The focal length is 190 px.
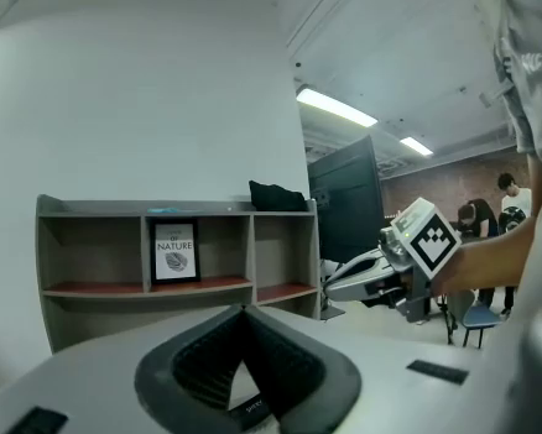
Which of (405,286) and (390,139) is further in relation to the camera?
(390,139)

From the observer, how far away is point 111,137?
0.48 meters

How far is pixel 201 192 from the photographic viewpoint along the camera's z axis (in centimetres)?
61.8

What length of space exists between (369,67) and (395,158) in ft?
10.37

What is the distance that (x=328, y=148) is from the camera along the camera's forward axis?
350.7 centimetres

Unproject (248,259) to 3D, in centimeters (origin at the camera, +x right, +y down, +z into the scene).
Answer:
(-7.1, 13.5, 58.4)

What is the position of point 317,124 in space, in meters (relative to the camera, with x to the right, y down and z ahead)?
(0.761, -1.453, 2.784)

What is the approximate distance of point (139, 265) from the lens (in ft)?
1.61

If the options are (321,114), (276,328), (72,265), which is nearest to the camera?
(276,328)

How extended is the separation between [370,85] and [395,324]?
2868 millimetres

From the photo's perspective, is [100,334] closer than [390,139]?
Yes

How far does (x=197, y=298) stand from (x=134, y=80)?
878mm

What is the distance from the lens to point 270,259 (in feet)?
2.39

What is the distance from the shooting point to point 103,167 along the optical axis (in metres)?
0.46

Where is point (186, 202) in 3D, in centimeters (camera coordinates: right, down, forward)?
(-28.3, -5.1, 58.2)

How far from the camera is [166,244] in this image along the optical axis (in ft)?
1.72

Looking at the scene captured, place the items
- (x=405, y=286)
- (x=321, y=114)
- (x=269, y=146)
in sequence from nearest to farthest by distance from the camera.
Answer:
(x=405, y=286)
(x=269, y=146)
(x=321, y=114)

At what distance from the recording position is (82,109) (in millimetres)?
416

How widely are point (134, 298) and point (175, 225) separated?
280mm

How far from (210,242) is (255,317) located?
1.840 feet

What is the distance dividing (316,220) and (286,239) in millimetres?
151

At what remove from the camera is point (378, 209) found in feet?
3.08

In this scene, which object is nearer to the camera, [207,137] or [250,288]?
[250,288]
